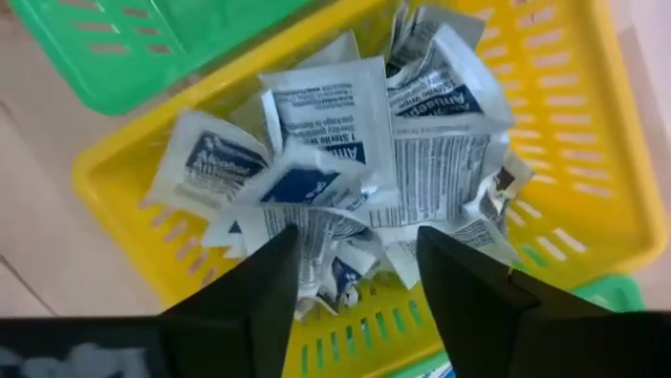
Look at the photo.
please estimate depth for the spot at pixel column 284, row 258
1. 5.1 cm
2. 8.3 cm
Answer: 2. 8.3 cm
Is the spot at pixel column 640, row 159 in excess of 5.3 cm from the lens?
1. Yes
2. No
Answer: 1. Yes
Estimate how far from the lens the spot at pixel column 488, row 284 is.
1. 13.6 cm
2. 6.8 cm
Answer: 2. 6.8 cm
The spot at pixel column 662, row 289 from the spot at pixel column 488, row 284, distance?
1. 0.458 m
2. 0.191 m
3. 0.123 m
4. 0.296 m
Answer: 2. 0.191 m
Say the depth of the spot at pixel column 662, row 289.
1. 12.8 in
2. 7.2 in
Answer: 2. 7.2 in
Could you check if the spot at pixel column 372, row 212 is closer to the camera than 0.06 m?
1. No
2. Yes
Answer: 1. No
